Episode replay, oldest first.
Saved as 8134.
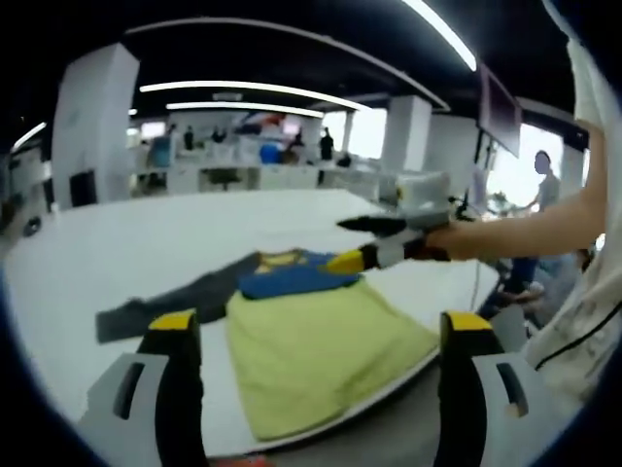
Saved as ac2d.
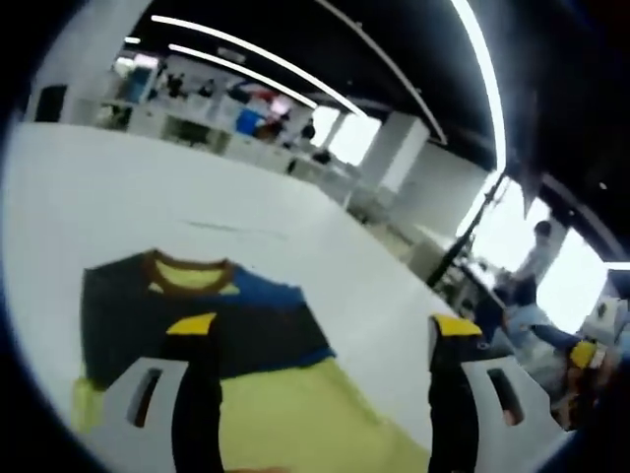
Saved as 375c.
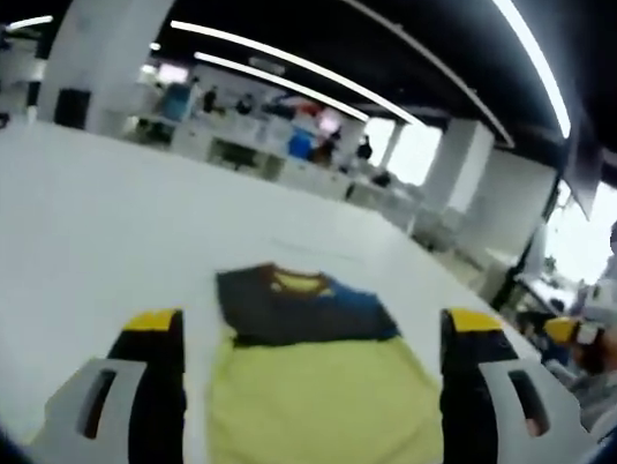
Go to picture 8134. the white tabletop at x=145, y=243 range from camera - 49 cm
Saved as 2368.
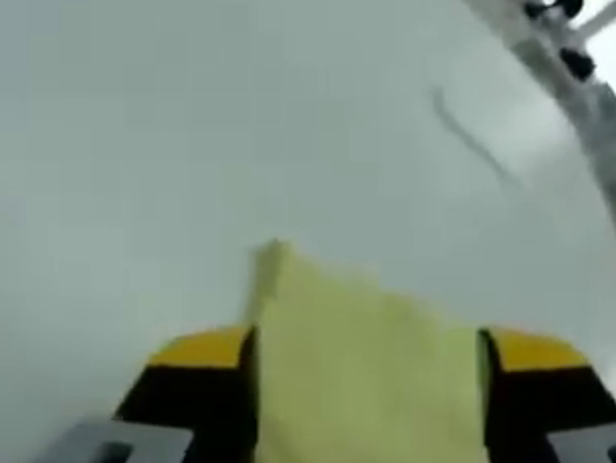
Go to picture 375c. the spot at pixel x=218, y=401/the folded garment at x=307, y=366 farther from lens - the folded garment at x=307, y=366
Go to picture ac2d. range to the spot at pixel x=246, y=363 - 19 cm
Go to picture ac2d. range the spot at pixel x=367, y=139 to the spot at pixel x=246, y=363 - 647 cm
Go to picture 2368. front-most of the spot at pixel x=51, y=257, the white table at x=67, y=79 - the spot at pixel x=51, y=257
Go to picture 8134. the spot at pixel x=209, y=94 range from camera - 488 cm
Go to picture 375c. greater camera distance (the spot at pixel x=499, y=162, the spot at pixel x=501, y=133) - the spot at pixel x=499, y=162
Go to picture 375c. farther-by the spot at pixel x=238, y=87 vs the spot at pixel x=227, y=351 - 589 cm
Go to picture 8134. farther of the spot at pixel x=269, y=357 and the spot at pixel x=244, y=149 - the spot at pixel x=244, y=149
